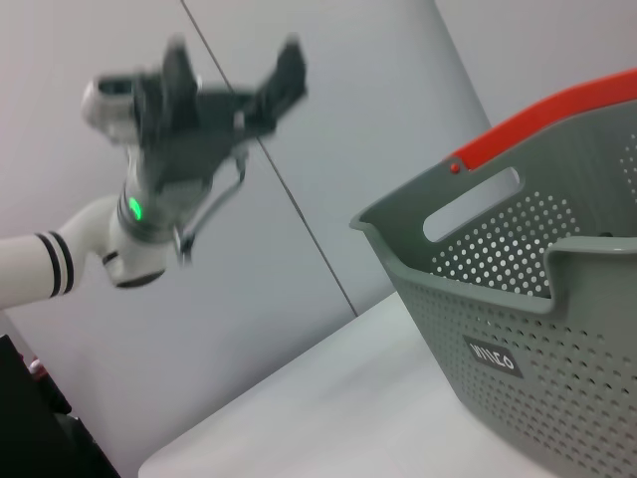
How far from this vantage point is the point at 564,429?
0.35 meters

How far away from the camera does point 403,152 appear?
0.93 metres

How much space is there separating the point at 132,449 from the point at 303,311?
298mm

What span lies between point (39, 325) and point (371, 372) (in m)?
0.43

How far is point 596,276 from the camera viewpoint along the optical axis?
0.818 ft

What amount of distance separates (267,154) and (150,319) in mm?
280

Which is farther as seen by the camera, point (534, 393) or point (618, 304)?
point (534, 393)

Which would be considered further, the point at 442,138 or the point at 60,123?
the point at 442,138

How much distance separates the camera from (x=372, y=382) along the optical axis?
2.211ft

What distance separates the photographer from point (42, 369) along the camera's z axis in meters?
0.79

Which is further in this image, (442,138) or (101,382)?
(442,138)

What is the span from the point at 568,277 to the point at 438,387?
35.4 centimetres

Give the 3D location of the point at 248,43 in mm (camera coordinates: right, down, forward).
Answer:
(-106, -275, 840)

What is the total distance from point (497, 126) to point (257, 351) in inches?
19.10

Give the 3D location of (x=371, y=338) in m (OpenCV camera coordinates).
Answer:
(0.062, 0.126, 0.789)

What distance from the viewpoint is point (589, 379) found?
30.4 centimetres

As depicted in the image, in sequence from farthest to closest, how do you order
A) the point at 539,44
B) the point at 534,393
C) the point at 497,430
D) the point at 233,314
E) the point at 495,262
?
the point at 233,314
the point at 539,44
the point at 495,262
the point at 497,430
the point at 534,393

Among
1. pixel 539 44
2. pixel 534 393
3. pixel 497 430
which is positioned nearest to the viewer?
pixel 534 393

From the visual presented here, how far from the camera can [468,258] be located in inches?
22.27

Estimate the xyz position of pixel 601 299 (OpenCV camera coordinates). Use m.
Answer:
(0.117, 0.024, 0.257)

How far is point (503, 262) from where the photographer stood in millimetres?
574

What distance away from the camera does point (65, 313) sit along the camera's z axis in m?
0.78

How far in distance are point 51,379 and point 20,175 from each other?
0.867 feet
